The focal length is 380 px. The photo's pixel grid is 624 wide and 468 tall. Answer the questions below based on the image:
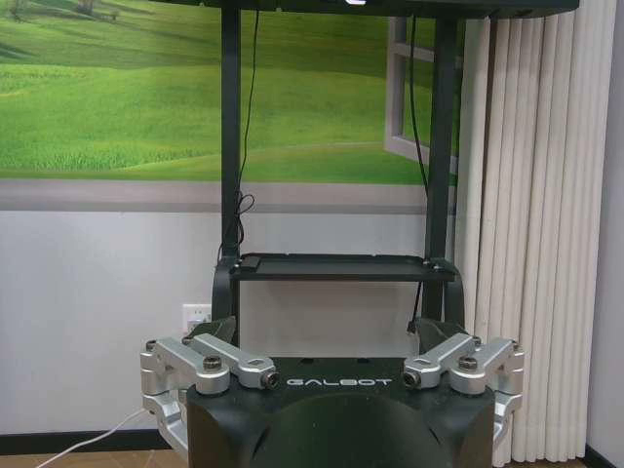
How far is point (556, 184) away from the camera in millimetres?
966

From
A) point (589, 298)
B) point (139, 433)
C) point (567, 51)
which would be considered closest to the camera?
point (567, 51)

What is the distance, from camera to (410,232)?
1.102 meters

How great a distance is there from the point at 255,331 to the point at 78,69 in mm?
842

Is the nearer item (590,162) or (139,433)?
(590,162)

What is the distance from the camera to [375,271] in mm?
819

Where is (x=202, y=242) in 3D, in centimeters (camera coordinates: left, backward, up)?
(29.2, -105.2, -1.3)

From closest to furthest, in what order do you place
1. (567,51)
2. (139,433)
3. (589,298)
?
(567,51) < (589,298) < (139,433)

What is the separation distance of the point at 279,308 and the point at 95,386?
1.868ft

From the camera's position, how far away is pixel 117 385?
1.081 metres

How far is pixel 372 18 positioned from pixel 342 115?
27.1 centimetres

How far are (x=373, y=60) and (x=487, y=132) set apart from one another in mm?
356

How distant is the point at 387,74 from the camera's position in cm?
104.1

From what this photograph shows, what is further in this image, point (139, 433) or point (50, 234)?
point (139, 433)

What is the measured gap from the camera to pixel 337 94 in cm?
103.6

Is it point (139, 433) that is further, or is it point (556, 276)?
point (139, 433)

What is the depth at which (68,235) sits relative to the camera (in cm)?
101.9

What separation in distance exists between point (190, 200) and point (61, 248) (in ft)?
1.214

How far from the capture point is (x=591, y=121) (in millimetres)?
953

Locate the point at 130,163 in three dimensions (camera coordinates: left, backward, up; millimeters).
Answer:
(474, -1010, 198)

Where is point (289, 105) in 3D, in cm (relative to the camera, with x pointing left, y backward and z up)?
(5.1, -102.9, 35.7)

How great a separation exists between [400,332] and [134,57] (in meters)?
1.058

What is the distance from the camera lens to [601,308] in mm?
1023
